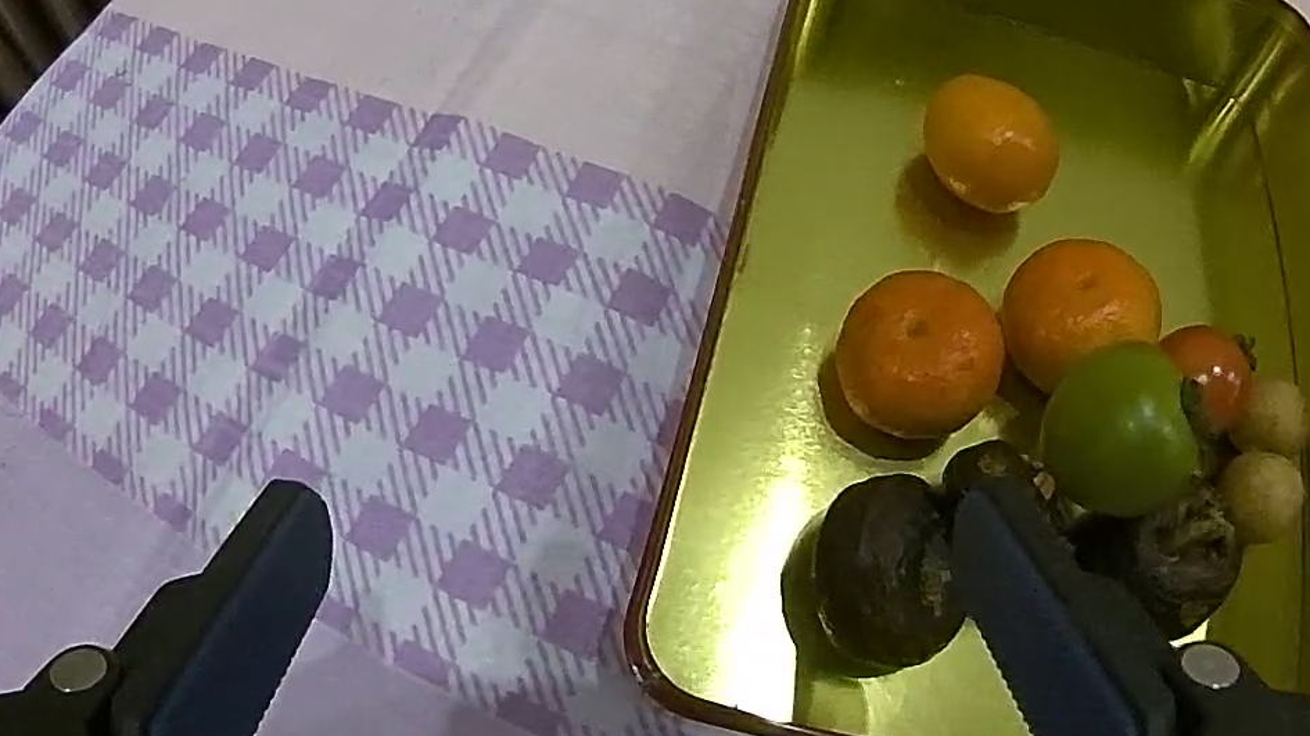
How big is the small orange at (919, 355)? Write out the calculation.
Real span ≈ 3.8 cm
Edge pixels: (884, 432), (954, 279)
Span in pixels = √((954 − 884)² + (432 − 279)²) = 168 px
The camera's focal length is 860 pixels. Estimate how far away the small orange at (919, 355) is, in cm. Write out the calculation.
Depth = focal length × real span ÷ span in pixels = 860 × 3.8 ÷ 168 = 19.5 cm
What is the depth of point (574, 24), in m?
0.272
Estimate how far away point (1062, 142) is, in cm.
24.7
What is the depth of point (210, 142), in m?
0.249
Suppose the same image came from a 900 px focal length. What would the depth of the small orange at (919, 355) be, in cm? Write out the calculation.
Depth = focal length × real span ÷ span in pixels = 900 × 3.8 ÷ 168 = 20.4 cm
